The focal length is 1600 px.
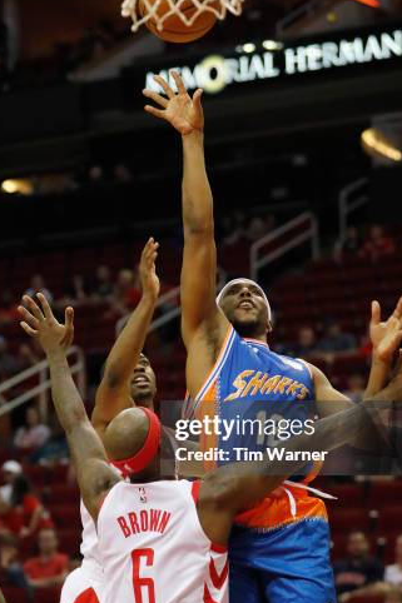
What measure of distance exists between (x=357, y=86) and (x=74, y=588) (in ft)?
54.5

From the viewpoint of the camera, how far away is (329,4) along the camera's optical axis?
905 inches

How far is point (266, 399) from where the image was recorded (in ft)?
20.2

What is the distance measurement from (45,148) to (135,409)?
68.2ft

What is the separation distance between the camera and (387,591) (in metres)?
11.4

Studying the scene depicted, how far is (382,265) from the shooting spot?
18.7 m

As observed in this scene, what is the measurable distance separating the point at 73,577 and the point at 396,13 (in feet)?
54.9

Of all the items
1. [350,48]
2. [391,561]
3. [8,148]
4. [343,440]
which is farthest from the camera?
[8,148]

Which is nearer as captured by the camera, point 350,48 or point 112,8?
point 350,48

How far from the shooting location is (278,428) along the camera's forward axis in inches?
239

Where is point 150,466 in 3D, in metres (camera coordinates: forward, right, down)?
(5.60, -0.17, 0.58)

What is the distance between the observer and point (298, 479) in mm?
6133

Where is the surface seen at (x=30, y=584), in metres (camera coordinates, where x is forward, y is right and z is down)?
(13.84, -1.47, 2.45)

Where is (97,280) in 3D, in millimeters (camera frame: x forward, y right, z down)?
(22285, -1444, -287)

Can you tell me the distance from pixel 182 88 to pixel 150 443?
5.07 ft

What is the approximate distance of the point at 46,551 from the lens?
45.6 ft

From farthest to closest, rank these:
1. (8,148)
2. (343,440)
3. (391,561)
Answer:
(8,148), (391,561), (343,440)

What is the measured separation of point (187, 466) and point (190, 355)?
1.42 ft

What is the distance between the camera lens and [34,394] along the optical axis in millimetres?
17954

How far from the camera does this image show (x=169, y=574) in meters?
5.54

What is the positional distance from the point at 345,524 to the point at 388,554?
28.5 inches

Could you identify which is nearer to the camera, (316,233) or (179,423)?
(179,423)

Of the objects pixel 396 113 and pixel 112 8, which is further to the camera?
pixel 112 8
